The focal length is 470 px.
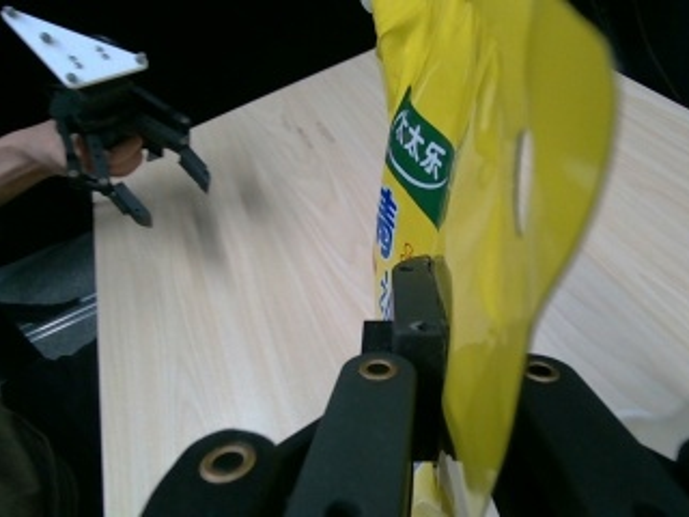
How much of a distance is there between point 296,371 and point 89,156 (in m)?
0.256

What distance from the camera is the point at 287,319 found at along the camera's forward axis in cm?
40.2

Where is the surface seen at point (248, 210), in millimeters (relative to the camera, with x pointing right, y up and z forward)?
(-101, 52, 510)

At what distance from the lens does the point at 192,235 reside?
0.507 m

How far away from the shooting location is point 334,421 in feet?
0.202

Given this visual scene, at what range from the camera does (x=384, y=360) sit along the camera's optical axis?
0.075 meters

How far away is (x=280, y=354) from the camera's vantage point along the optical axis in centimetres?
38.2

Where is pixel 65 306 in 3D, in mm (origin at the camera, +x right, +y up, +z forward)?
(-811, -142, 1438)

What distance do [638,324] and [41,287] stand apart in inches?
66.28

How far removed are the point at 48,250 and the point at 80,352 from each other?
50.49 inches

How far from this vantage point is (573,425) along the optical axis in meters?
0.058

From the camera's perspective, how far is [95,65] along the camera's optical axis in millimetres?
393

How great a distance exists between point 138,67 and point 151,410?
0.284m

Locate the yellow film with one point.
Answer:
(489, 141)

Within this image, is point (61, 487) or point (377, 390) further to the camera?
point (61, 487)

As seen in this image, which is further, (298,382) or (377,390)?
(298,382)

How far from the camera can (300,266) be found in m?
0.437

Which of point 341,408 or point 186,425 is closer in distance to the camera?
point 341,408
